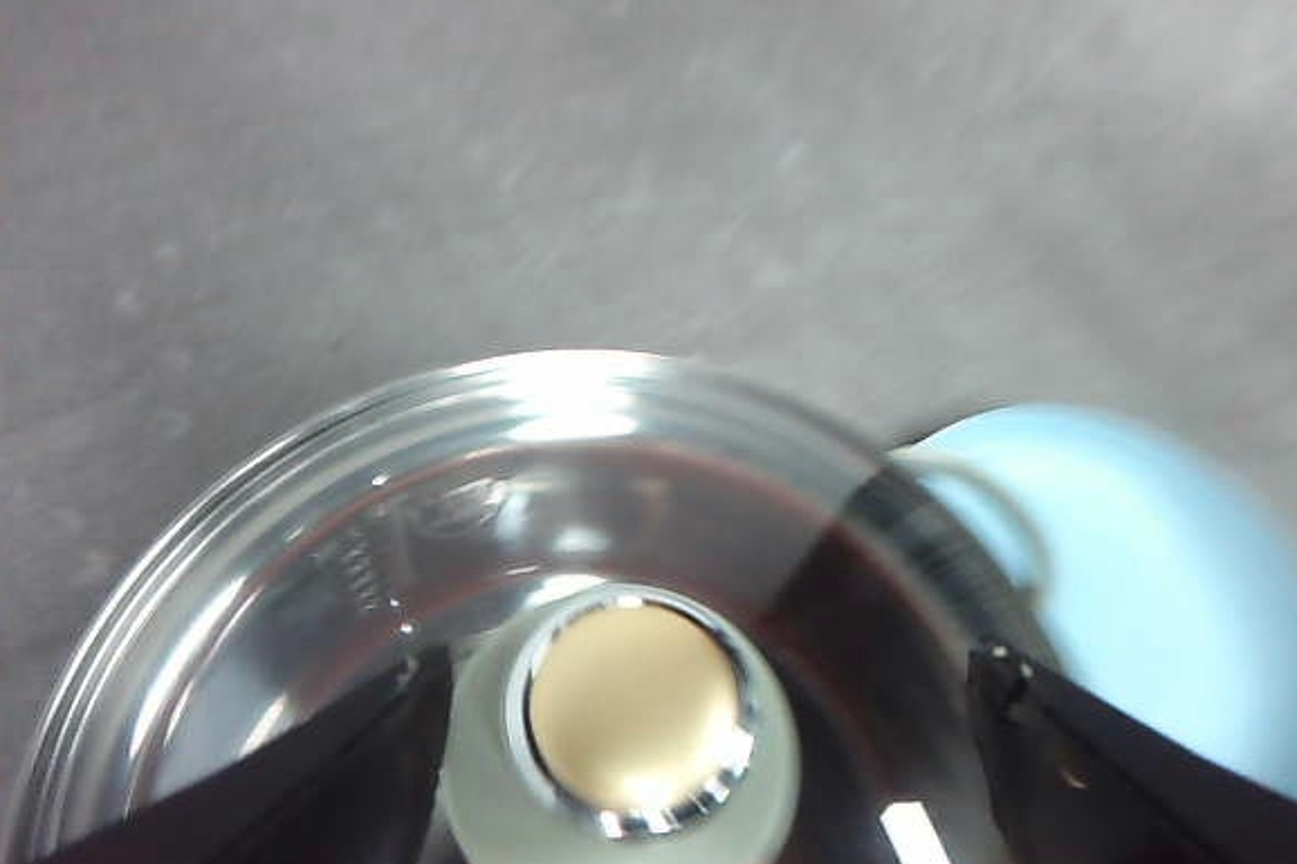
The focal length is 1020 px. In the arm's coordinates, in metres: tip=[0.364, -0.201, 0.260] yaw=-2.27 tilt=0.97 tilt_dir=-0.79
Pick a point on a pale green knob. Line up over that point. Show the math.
Pale green knob: at (627, 748)
Spot straight below the gripper: (672, 805)
Offset right in the picture: about -0.008 m
Offset up in the picture: about 0.009 m
Picture right, in the arm's axes = (cos(yaw), sin(yaw)) = (cos(-2.27), sin(-2.27)) = (-0.644, -0.765)
Picture up, in the arm's axes = (-sin(yaw), cos(yaw)) = (0.765, -0.644)
Move = offset right * picture right + offset up * picture up = -0.008 * (-0.644, -0.765) + 0.009 * (0.765, -0.644) = (0.012, 0.000) m
Goal = tip + move = (0.364, -0.201) + (0.012, 0.000) = (0.376, -0.201) m
Distance to move = sqrt(0.012^2 + 0.000^2) = 0.012 m
Lined up already (within 0.02 m)? 0.012 < 0.02, so yes
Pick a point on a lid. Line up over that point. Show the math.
Lid: at (405, 559)
Spot straight below the gripper: (672, 805)
Offset right in the picture: about -0.066 m
Offset up in the picture: about 0.080 m
Picture right, in the arm's axes = (cos(yaw), sin(yaw)) = (cos(-2.27), sin(-2.27)) = (-0.644, -0.765)
Picture up, in the arm's axes = (-sin(yaw), cos(yaw)) = (0.765, -0.644)
Move = offset right * picture right + offset up * picture up = -0.066 * (-0.644, -0.765) + 0.080 * (0.765, -0.644) = (0.104, -0.001) m
Goal = tip + move = (0.364, -0.201) + (0.104, -0.001) = (0.468, -0.202) m
Distance to move = sqrt(0.104^2 + (-0.001)^2) = 0.104 m
Lined up already (within 0.02 m)? 0.104 >= 0.02, so no
